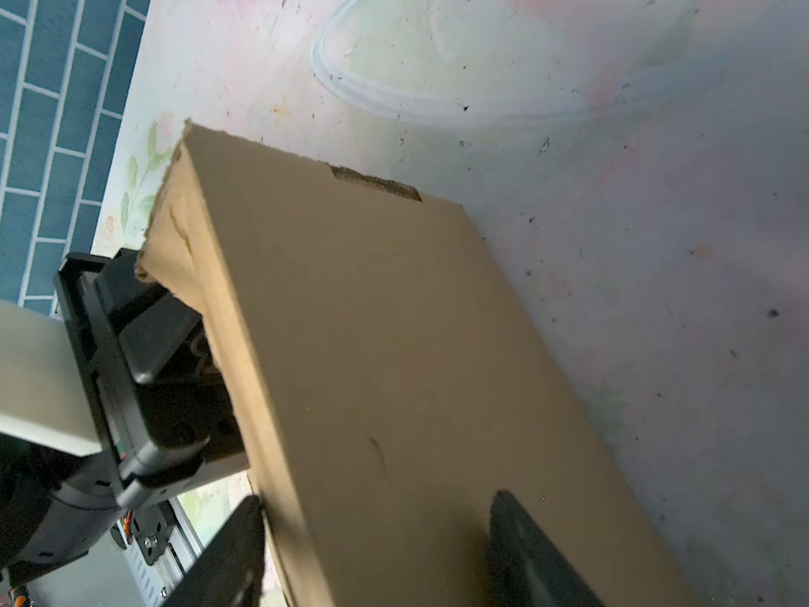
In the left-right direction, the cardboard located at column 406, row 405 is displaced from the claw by 0.010 m right.
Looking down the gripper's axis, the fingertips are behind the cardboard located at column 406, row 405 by 0.017 m.
